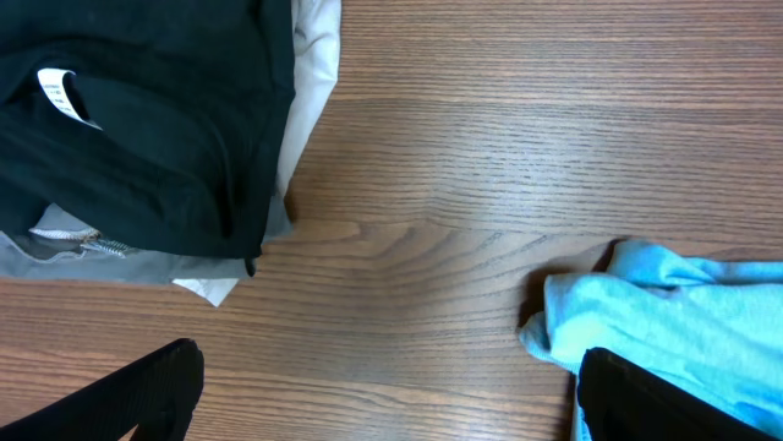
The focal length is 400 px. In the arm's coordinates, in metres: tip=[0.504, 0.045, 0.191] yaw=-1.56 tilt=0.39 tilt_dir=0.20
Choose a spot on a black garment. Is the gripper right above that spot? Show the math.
Black garment: at (180, 63)
Going straight down, the gripper lands at: (412, 249)
Offset right in the image ≈ -0.111 m
Offset up in the image ≈ 0.102 m
Image right, in the arm's axes = (cos(yaw), sin(yaw)) = (cos(-1.56), sin(-1.56)) = (0.011, -1.000)
Image up, in the arm's axes = (-sin(yaw), cos(yaw)) = (1.000, 0.011)
Move = offset right × image right + offset up × image up = -0.111 × (0.011, -1.000) + 0.102 × (1.000, 0.011) = (0.101, 0.112) m
Goal = tip + move = (0.504, 0.045) + (0.101, 0.112) = (0.605, 0.157) m
Length of the move = √(0.101² + 0.112²) = 0.151 m
Lined up (within 0.02 m)? 0.151 ≥ 0.02, so no
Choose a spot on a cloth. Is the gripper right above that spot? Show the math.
Cloth: at (678, 311)
Going straight down, the gripper lands at: (412, 249)
Offset right in the image ≈ 0.171 m
Offset up in the image ≈ -0.031 m
Image right, in the arm's axes = (cos(yaw), sin(yaw)) = (cos(-1.56), sin(-1.56)) = (0.011, -1.000)
Image up, in the arm's axes = (-sin(yaw), cos(yaw)) = (1.000, 0.011)
Move = offset right × image right + offset up × image up = 0.171 × (0.011, -1.000) + (-0.031) × (1.000, 0.011) = (-0.029, -0.171) m
Goal = tip + move = (0.504, 0.045) + (-0.029, -0.171) = (0.475, -0.126) m
Length of the move = √((-0.029)² + (-0.171)²) = 0.173 m
Lined up (within 0.02 m)? 0.173 ≥ 0.02, so no
